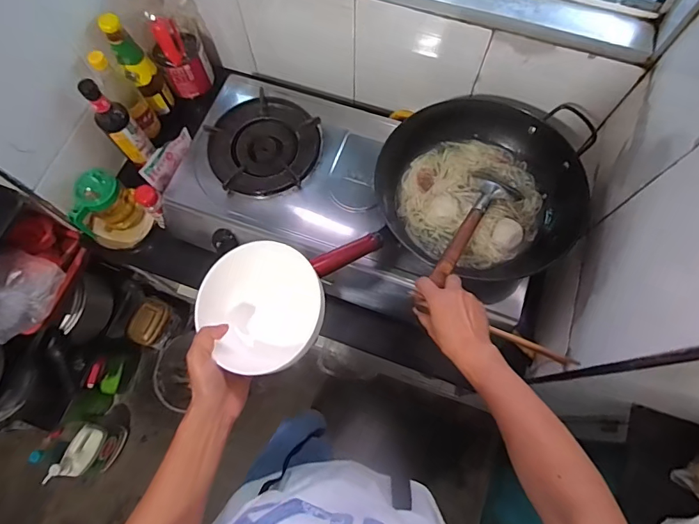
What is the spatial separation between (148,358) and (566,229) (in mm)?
1402

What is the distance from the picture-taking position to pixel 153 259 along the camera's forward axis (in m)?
1.275

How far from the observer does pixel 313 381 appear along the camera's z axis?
4.943ft

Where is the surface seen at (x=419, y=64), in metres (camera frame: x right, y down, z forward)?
(0.176, -0.502, 1.114)

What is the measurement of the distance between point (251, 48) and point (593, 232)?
81.5cm

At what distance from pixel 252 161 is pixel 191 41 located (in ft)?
1.029

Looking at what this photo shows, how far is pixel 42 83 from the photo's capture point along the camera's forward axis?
32.93 inches

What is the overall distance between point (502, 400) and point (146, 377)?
134.1cm

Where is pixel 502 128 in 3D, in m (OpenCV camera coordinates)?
(0.282, -0.248, 0.816)

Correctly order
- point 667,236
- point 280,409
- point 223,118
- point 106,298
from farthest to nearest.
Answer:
point 280,409
point 106,298
point 223,118
point 667,236

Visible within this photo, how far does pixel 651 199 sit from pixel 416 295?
0.335 meters

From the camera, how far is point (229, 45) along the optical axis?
3.338ft

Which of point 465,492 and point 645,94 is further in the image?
point 465,492

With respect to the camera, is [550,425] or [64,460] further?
[64,460]

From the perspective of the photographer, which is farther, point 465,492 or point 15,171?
point 465,492

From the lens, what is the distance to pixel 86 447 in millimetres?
1278

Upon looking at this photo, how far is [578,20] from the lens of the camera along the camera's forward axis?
0.732 meters

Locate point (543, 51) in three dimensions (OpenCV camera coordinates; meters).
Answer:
(0.331, -0.361, 0.759)

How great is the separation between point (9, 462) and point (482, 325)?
70.00 inches

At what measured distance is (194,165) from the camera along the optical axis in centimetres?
90.1

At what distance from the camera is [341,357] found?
4.484 feet

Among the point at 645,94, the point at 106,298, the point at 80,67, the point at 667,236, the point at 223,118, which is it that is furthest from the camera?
the point at 106,298

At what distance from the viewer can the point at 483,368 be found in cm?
52.7
